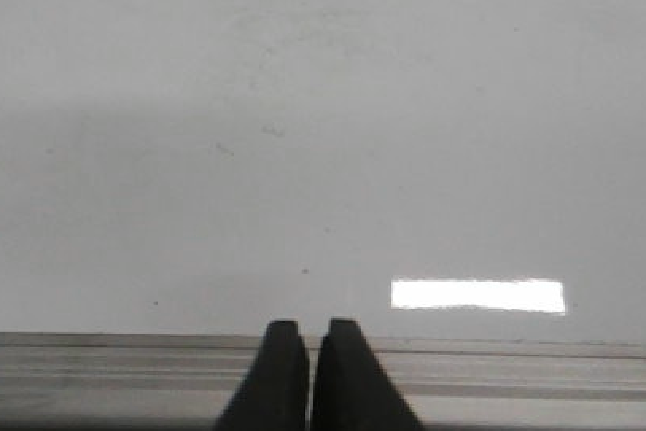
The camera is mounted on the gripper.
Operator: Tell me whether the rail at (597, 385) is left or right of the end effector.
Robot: right
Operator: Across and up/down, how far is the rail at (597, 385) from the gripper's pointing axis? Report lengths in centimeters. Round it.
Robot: 6 centimeters right; 4 centimeters down
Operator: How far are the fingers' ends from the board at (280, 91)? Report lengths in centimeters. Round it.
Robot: approximately 8 centimeters
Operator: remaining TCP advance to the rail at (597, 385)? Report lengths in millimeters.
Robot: approximately 45 millimeters
